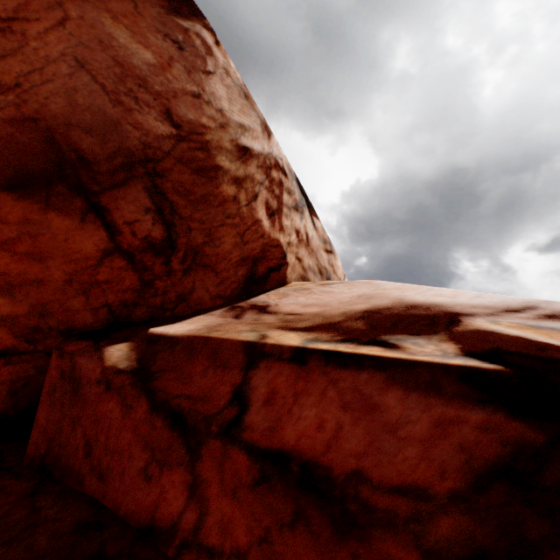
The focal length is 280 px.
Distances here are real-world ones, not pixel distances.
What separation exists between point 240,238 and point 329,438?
16.3ft

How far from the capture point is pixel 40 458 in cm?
388

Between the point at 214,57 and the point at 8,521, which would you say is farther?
the point at 214,57

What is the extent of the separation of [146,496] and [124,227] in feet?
14.0

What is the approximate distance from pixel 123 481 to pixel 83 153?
505cm

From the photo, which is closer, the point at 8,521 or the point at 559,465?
the point at 559,465

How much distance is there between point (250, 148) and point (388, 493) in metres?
6.96

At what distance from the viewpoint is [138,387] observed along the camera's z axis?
3834 mm

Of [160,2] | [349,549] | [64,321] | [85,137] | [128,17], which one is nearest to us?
[349,549]

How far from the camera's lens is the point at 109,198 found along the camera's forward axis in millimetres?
5020

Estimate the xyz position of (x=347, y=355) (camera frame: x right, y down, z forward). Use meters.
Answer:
(0.75, 0.84, 3.11)

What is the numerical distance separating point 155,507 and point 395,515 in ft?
8.07

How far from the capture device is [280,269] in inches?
285

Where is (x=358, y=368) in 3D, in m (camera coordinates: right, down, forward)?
(0.83, 0.94, 2.96)

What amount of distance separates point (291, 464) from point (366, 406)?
0.91 m

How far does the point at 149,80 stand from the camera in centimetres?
555

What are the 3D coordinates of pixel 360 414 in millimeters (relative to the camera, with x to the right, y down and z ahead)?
(768, 1289, 2688)

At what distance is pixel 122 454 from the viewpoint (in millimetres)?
3492

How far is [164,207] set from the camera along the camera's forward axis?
18.1ft

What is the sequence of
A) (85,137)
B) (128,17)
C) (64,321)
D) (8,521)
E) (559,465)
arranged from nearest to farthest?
(559,465) → (8,521) → (85,137) → (64,321) → (128,17)

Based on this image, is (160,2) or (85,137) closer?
(85,137)

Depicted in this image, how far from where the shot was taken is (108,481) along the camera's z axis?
3400 millimetres

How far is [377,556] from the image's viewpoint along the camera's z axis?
82.0 inches
